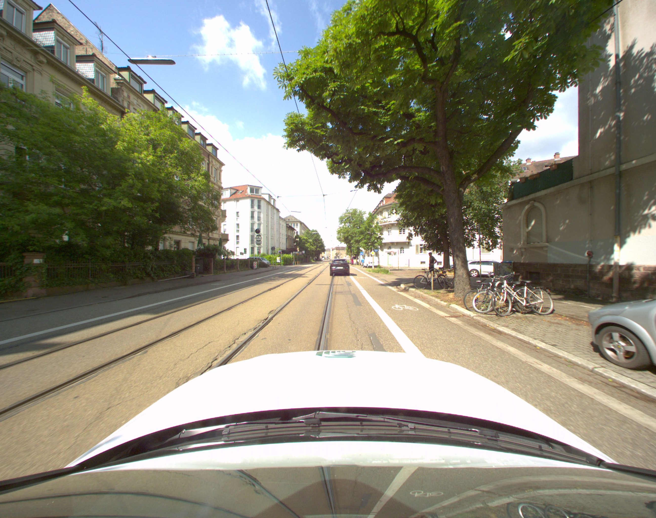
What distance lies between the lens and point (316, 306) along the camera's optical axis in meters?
7.91

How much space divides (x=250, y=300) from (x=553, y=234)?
12.2m

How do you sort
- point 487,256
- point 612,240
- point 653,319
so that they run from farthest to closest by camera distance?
1. point 487,256
2. point 612,240
3. point 653,319

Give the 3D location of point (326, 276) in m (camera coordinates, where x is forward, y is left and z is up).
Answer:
(21.61, 0.58, -1.63)

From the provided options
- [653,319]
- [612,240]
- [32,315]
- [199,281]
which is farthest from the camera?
[199,281]

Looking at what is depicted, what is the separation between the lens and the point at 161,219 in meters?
15.0

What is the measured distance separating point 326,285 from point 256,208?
4726cm

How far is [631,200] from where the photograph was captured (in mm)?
7252

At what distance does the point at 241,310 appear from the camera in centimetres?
728

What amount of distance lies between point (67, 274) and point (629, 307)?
670 inches

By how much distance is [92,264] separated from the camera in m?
11.6

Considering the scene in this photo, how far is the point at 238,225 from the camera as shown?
2220 inches

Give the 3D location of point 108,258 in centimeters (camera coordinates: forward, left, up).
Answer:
(1231, 1124, -7)

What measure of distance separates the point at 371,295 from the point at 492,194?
55.0 ft

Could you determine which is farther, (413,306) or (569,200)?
(569,200)

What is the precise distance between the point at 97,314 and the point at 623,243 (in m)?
15.5

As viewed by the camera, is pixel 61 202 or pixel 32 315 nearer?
pixel 32 315

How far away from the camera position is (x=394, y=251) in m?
41.1

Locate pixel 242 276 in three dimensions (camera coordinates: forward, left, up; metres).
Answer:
(23.27, 8.57, -1.73)

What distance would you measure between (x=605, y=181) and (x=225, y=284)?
17563mm

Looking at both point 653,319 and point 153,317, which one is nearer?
point 653,319

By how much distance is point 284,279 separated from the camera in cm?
1835

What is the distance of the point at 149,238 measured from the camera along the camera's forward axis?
14811mm
